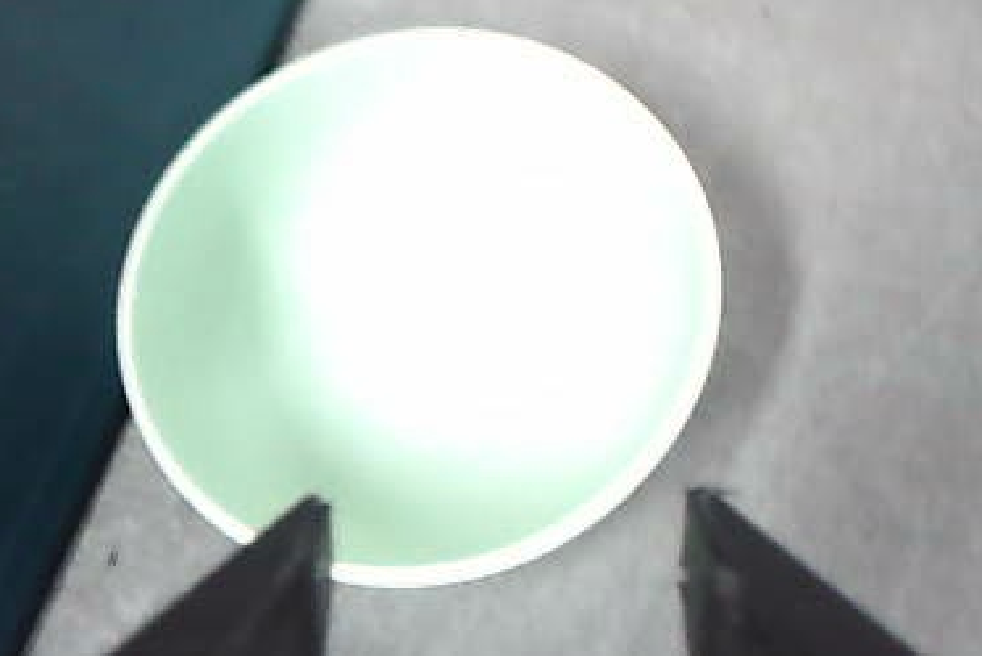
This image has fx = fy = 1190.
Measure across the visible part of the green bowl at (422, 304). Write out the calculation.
Physical size ≈ 13.6 cm
Edge pixels: (150, 197), (691, 411)
Size in pixels = √((691 − 150)² + (411 − 197)²) = 582 px
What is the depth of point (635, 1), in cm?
36.1
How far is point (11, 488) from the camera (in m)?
0.308
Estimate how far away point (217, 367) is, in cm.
29.9
